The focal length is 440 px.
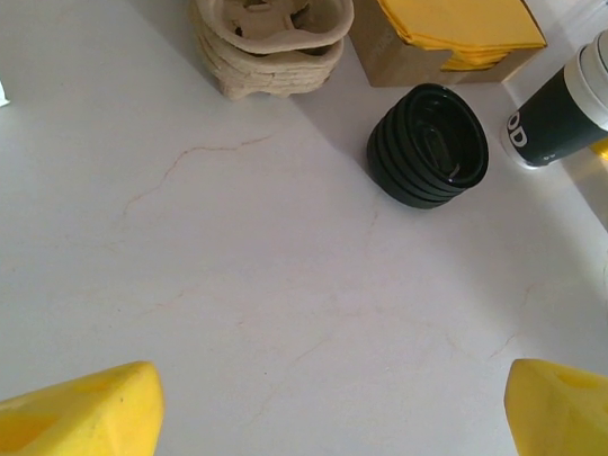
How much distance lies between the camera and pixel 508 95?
1.627 ft

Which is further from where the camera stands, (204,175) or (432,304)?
(432,304)

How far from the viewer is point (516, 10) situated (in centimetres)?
45.9

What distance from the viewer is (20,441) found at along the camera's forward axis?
7.4 cm

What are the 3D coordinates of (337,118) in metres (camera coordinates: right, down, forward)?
(0.029, -0.096, 0.388)

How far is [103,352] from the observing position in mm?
261

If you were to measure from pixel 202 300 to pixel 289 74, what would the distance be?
0.17 meters

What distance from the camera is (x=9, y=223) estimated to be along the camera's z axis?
0.27m

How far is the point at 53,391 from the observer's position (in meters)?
0.08

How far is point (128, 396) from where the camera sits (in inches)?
3.27

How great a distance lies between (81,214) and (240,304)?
115 mm

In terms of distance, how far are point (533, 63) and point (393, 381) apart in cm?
45.3

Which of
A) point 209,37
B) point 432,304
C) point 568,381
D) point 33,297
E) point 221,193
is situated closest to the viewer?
point 568,381

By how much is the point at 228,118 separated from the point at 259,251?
110mm

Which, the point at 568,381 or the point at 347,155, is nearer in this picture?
the point at 568,381

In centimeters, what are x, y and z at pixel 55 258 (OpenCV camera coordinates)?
(-14.8, 1.8, 27.0)

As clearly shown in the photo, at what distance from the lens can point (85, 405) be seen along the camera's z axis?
7.4cm

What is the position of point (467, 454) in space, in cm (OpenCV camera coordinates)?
(11.9, 16.5, 31.7)

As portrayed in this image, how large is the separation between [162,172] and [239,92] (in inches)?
3.36

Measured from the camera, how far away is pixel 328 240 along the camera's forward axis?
340mm

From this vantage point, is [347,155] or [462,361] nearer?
[462,361]

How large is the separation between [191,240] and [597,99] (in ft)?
1.14

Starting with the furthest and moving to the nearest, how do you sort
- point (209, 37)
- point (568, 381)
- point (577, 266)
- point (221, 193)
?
point (577, 266), point (221, 193), point (209, 37), point (568, 381)
